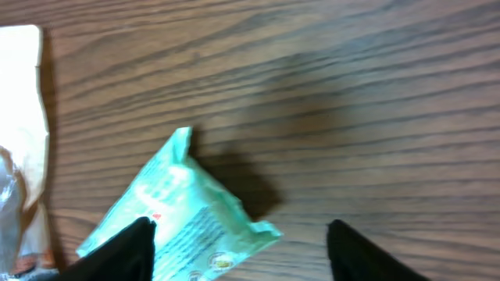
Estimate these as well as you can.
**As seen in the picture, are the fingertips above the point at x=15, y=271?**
Yes.

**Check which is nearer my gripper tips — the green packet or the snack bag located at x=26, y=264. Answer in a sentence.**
Weighing the green packet against the snack bag located at x=26, y=264, the one closer to the hand is the green packet.

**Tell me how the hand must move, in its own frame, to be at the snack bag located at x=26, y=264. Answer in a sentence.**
The hand-frame displacement from the fingertips to the snack bag located at x=26, y=264 is 150 mm left, 77 mm down and 47 mm forward.

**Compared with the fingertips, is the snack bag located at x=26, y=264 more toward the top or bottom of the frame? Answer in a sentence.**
The snack bag located at x=26, y=264 is nearer the bottom of the frame than the fingertips.

